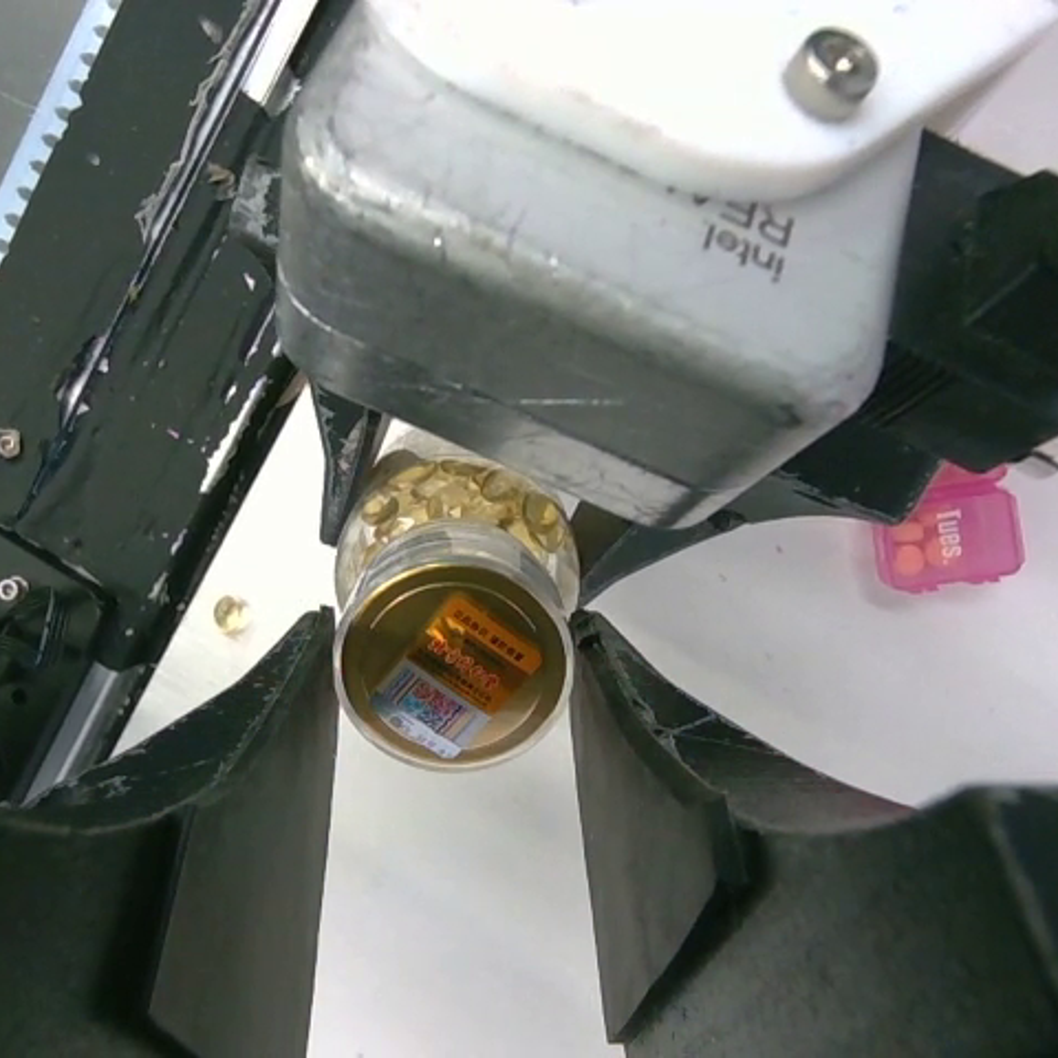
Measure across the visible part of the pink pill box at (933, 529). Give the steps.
Real size ≈ 4.2 cm
Edges: (873, 538), (1017, 517)
Size in the image = sqrt((1017 - 873)^2 + (538 - 517)^2) = 146 px
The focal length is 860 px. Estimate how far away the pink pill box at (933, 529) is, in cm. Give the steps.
Distance = focal length * real size / size in the image = 860 * 4.2 / 146 = 24.7 cm
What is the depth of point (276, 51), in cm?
30.4
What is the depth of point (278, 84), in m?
0.305
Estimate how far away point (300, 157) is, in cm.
5.1
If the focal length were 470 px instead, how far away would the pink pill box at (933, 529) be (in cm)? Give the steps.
Distance = focal length * real size / size in the image = 470 * 4.2 / 146 = 13.5 cm
